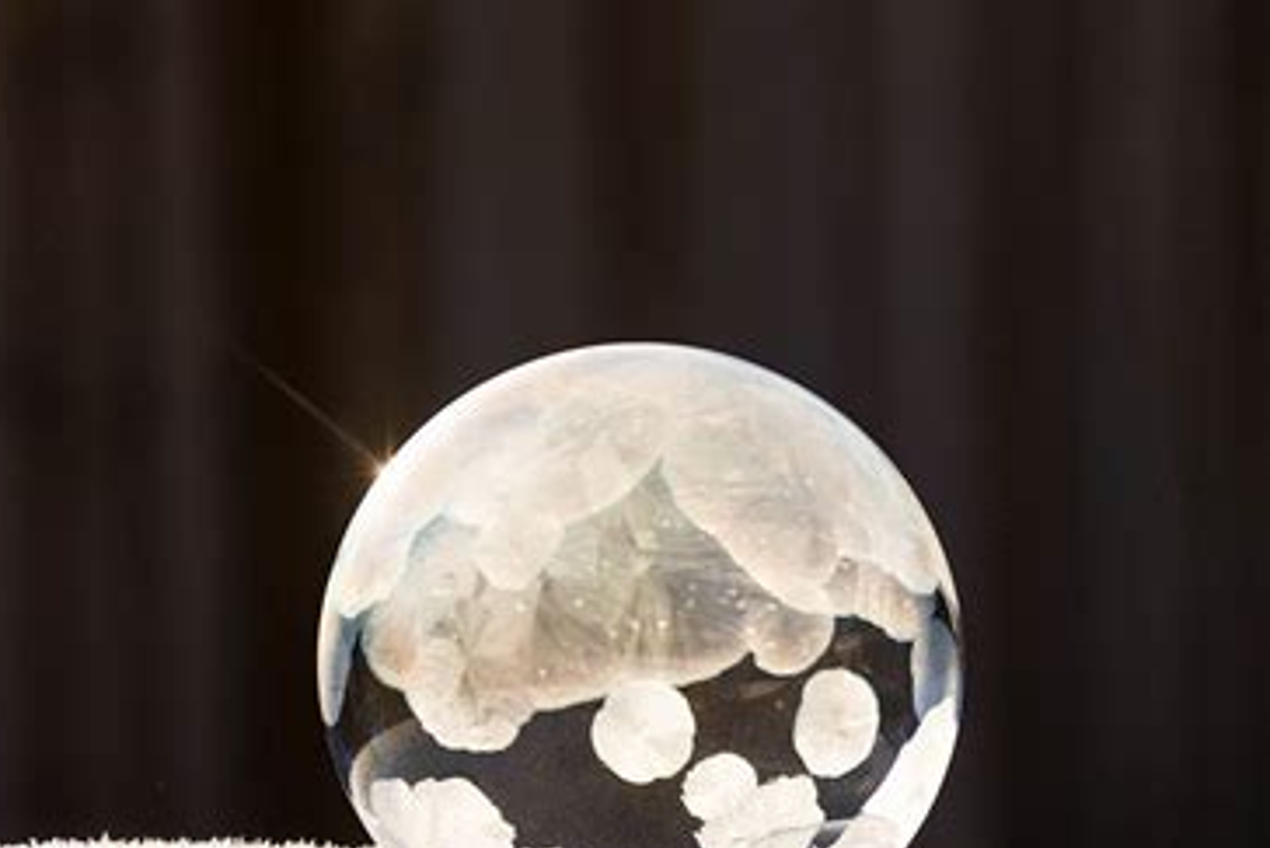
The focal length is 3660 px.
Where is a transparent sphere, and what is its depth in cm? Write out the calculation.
Position in the image: (647, 661)
Opposite edges: (361, 507), (926, 800)
Apparent span = √((926 − 361)² + (800 − 507)²) = 636 px
True span ≈ 7.0 cm
Distance from the camera = focal length × true span ÷ apparent span = 3660 × 7.0 ÷ 636 = 40.3 cm
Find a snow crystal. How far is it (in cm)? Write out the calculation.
Position in the image: (643, 731)
Opposite edges: (615, 772), (671, 689)
Apparent span = √((671 − 615)² + (772 − 689)²) = 100 px
True span ≈ 1.1 cm
Distance from the camera = focal length × true span ÷ apparent span = 3660 × 1.1 ÷ 100 = 40.3 cm
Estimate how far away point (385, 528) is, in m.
0.413
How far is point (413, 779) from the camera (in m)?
0.408
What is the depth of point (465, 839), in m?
0.400
